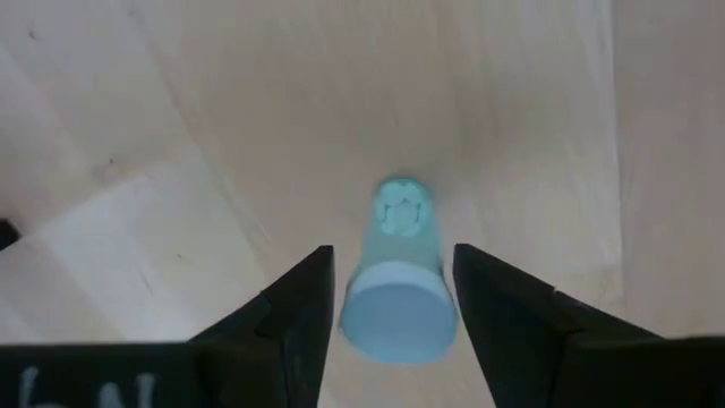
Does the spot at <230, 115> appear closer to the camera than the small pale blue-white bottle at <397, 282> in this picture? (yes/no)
no

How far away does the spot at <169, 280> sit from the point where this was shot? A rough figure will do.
165mm

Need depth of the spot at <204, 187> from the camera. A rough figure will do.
141mm

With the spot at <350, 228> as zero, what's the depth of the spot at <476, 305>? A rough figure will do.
-53mm

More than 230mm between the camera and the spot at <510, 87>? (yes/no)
no

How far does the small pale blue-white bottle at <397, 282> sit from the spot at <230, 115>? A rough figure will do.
86mm

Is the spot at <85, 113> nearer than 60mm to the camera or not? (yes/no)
no

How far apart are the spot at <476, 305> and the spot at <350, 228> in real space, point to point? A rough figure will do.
64mm

